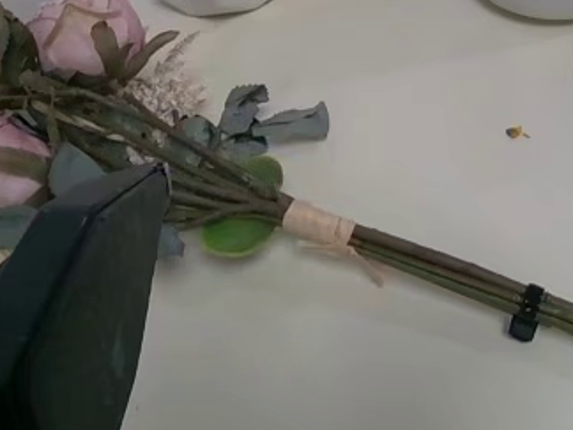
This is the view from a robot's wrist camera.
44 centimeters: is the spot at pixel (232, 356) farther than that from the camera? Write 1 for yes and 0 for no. 0
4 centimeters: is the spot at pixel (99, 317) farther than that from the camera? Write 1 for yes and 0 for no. 1
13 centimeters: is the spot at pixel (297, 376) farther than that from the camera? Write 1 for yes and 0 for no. 1
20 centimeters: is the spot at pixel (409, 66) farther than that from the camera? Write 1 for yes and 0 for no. 1
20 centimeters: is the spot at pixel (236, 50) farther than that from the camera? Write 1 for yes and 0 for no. 1
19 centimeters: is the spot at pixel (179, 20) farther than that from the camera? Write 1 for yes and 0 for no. 1
